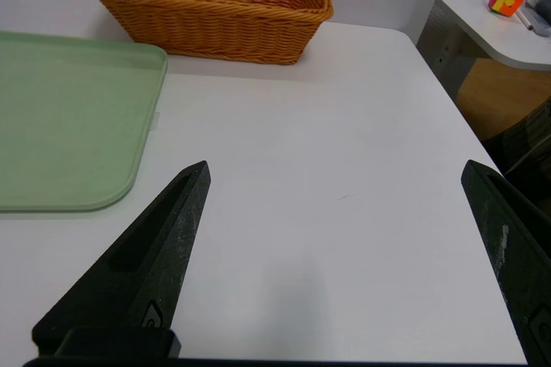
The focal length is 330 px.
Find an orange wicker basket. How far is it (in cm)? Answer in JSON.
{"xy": [256, 31], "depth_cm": 41.6}
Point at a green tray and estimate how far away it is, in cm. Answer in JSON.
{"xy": [69, 89], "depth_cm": 36.2}
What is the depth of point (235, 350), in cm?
22.2
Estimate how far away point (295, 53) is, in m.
0.45
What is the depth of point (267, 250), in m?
0.28
